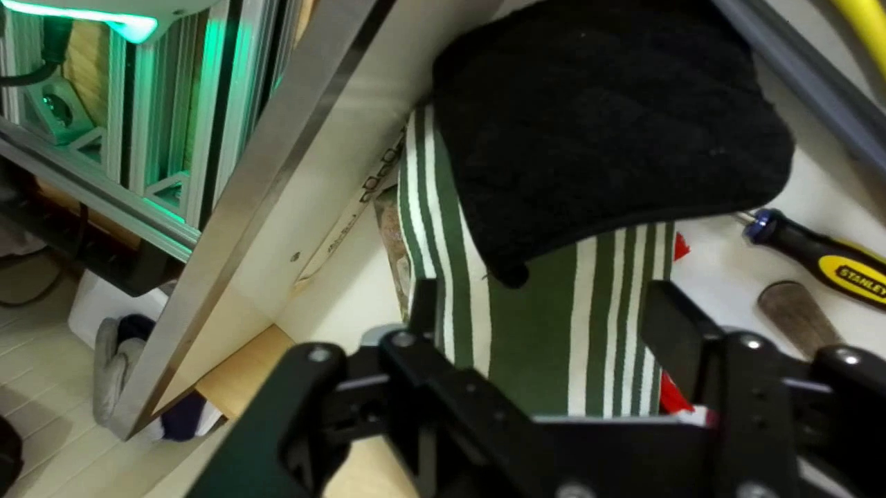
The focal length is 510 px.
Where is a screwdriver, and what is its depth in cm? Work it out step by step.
Location: (824, 255)
Endpoints: (812, 275), (830, 237)
Apparent size = sqrt((830 - 812)^2 + (275 - 237)^2) = 42 px
Actual size: about 2.3 cm
Distance from the camera = focal length * actual size / apparent size = 510 * 2.3 / 42 = 27.9 cm
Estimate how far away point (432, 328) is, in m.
0.131
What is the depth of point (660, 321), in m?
0.151
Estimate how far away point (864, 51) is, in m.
0.266
